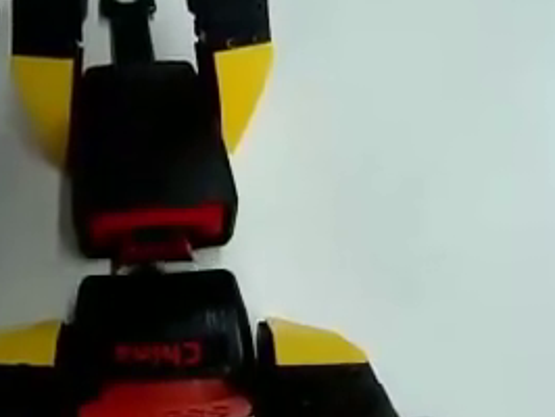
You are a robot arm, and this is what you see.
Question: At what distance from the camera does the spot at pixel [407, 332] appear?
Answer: It's 0.160 m away.

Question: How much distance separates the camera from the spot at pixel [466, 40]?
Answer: Somewhere near 0.266 m.

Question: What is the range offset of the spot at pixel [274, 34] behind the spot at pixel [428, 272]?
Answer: My estimate is 0.048 m.

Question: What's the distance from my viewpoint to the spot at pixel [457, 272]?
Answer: It's about 0.180 m away.

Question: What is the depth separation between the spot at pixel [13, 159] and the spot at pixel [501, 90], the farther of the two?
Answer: 0.107 m more distance.

